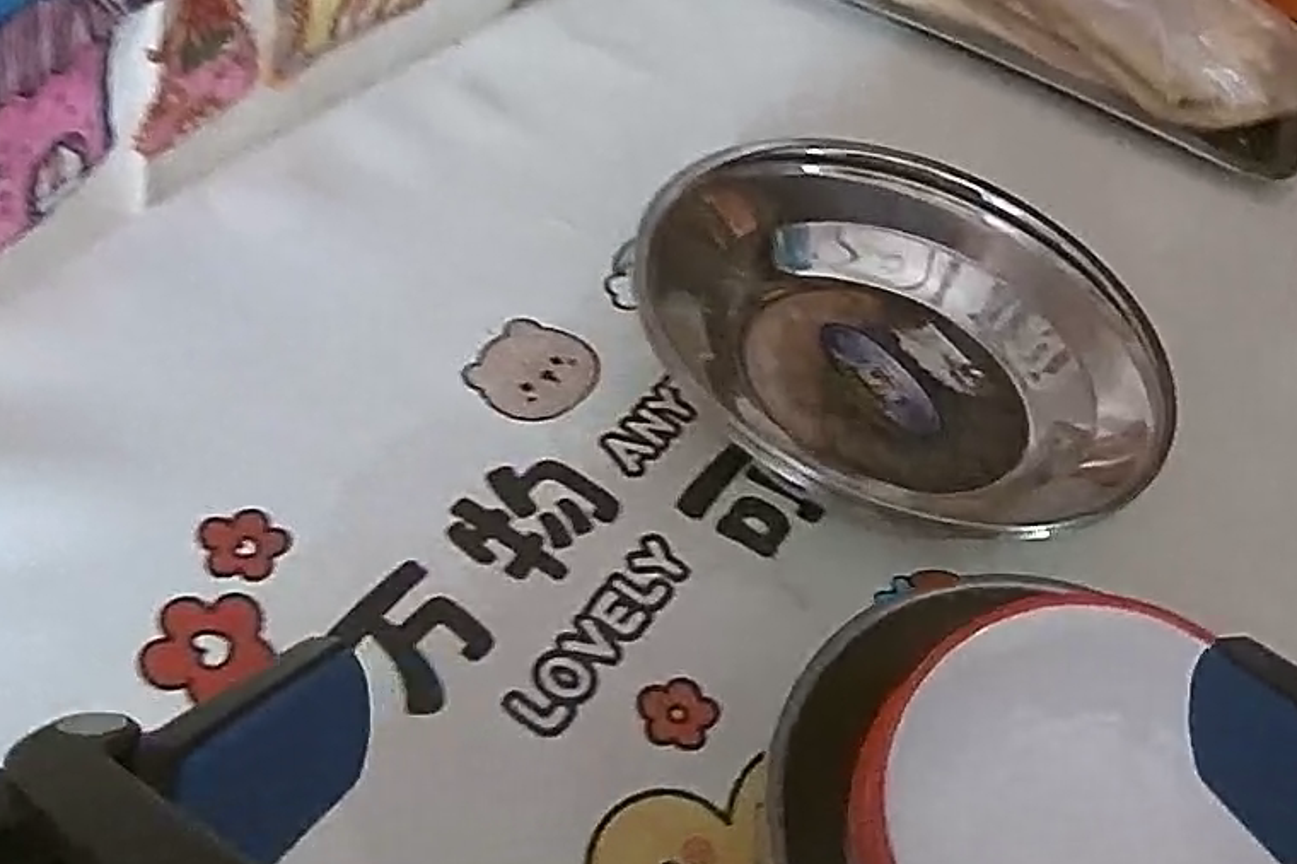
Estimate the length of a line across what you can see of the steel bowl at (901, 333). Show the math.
True span ≈ 16.5 cm
Opposite edges: (636, 247), (1173, 426)
Span in the image = √((1173 − 636)² + (426 − 247)²) = 566 px
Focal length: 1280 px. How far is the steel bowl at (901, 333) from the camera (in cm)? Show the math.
Distance = focal length × true span / span in the image = 1280 × 16.5 / 566 = 37.3 cm
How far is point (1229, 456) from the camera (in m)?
0.41
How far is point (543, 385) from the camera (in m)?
0.35
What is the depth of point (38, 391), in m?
0.30
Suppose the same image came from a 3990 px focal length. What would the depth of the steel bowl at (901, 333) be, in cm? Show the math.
Distance = focal length × true span / span in the image = 3990 × 16.5 / 566 = 116.3 cm
